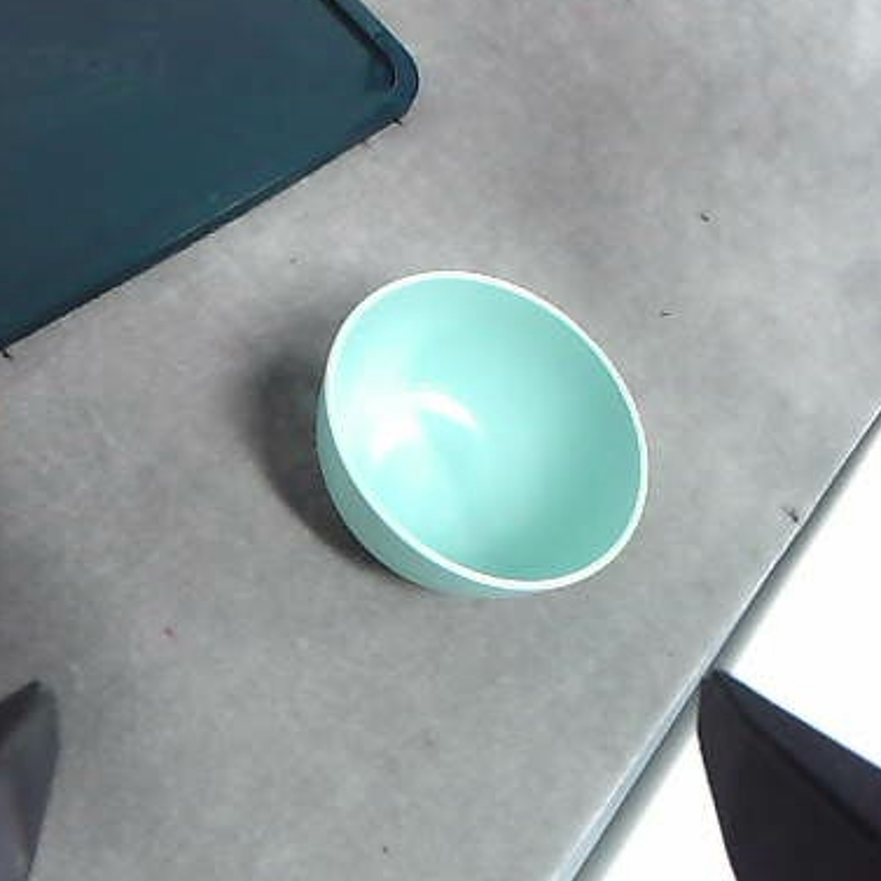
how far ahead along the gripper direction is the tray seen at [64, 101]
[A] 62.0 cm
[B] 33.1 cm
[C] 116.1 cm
[B] 33.1 cm
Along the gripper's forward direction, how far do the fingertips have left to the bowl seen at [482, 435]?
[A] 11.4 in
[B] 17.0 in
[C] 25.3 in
[A] 11.4 in
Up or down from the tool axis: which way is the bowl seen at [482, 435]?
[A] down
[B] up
[A] down
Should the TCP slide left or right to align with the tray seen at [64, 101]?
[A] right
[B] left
[B] left
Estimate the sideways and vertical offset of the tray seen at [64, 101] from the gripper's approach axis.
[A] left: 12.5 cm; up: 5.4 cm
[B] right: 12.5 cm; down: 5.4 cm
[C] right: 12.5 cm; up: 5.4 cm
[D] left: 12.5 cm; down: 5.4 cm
[A] left: 12.5 cm; up: 5.4 cm
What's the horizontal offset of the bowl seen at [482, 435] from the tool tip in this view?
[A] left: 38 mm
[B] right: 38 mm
[B] right: 38 mm
